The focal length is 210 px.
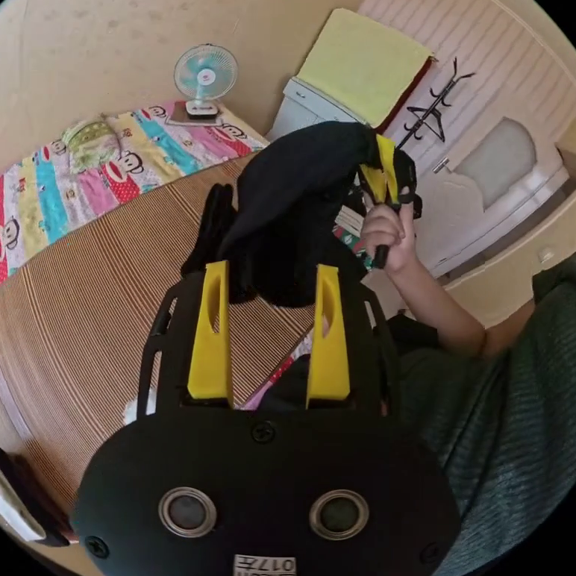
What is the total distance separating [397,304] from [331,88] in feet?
7.617

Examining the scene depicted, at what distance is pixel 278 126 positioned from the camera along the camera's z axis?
1.926m

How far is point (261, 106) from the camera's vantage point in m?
1.640

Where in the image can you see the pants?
[293, 202]

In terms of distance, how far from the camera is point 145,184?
0.718 metres

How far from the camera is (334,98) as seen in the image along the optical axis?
150.7 centimetres

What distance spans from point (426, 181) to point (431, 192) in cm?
13.2

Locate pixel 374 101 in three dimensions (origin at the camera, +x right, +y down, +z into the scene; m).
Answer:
(0.850, -1.680, 1.364)

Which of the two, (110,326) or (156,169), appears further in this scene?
(156,169)

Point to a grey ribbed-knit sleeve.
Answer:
(532, 366)

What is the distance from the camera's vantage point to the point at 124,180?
0.682 meters

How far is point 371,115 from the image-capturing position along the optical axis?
1462mm

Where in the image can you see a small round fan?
(207, 72)

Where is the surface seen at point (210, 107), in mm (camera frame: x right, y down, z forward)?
(-529, -1251, 1048)

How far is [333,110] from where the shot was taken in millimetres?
1506

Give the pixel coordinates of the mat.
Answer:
(84,321)

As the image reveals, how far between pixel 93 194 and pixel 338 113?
2.035 m

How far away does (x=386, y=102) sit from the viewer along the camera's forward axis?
1.319 metres

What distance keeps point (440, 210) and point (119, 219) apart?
2811mm

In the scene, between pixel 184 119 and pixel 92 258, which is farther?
pixel 184 119

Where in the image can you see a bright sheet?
[62,187]

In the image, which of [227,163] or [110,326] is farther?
[227,163]
